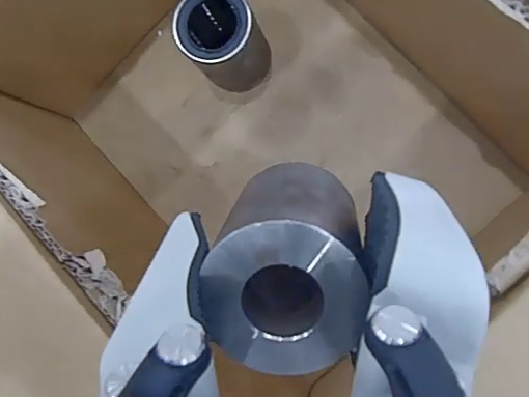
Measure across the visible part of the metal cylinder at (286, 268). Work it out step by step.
Real span ≈ 3.2 cm
Opposite edges: (201, 268), (361, 268)
Span in the image = 361 − 201 = 160 px
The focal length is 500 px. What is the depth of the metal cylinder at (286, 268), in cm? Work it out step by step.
Distance from the camera = focal length × real span ÷ span in the image = 500 × 3.2 ÷ 160 = 10.0 cm
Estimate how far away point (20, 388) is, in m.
0.233
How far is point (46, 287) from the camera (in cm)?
23.1
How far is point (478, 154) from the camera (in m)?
0.349
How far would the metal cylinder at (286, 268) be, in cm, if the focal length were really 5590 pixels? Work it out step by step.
Distance from the camera = focal length × real span ÷ span in the image = 5590 × 3.2 ÷ 160 = 111.8 cm
